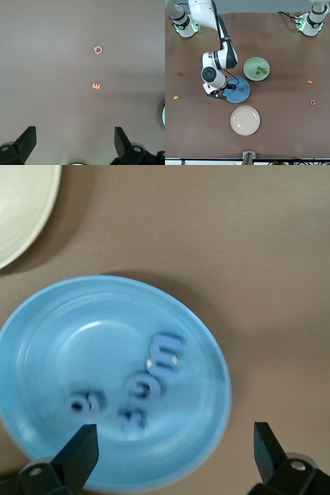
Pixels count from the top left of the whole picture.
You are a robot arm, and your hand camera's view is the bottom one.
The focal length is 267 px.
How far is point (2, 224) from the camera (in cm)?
20.4
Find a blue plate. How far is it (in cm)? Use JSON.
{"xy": [33, 322], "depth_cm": 21.5}
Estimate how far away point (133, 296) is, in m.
0.210
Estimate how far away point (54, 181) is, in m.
0.179
